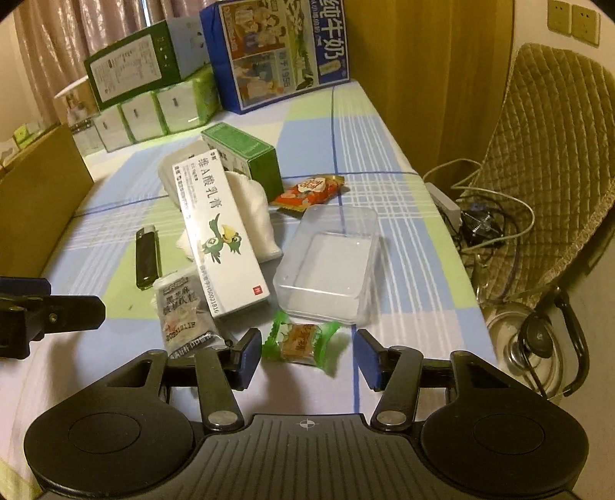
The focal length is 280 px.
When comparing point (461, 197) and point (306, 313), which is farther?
point (461, 197)

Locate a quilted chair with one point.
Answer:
(545, 153)

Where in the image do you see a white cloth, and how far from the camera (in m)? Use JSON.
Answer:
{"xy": [253, 215], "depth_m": 0.218}

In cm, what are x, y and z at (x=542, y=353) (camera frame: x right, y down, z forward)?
(27.4, 10.0, 23.7)

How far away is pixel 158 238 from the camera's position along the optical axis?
271 mm

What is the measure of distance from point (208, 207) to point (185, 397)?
129 mm

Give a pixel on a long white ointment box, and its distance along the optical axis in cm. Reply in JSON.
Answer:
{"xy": [218, 234], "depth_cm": 18.8}

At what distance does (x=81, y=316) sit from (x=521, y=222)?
790mm

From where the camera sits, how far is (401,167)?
0.306 m

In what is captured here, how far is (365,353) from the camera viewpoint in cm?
11.7

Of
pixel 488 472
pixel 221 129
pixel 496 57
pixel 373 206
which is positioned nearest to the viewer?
pixel 488 472

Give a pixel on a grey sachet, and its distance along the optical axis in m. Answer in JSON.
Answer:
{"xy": [182, 309], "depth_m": 0.177}

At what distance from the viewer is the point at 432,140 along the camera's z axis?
72.2 cm

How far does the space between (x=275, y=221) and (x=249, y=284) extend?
0.099 meters

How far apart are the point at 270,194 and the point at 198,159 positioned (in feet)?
0.296

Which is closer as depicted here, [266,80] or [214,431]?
[214,431]

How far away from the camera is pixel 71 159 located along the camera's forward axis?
32.5 cm

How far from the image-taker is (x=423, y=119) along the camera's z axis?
2.220ft

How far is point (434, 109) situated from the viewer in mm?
649

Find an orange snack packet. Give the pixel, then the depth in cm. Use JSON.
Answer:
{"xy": [309, 190], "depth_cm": 26.5}

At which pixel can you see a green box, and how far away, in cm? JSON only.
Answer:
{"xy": [241, 155], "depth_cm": 24.8}

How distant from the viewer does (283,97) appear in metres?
0.500

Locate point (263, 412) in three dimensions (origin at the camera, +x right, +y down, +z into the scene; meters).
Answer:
(-0.025, 0.085, 0.152)
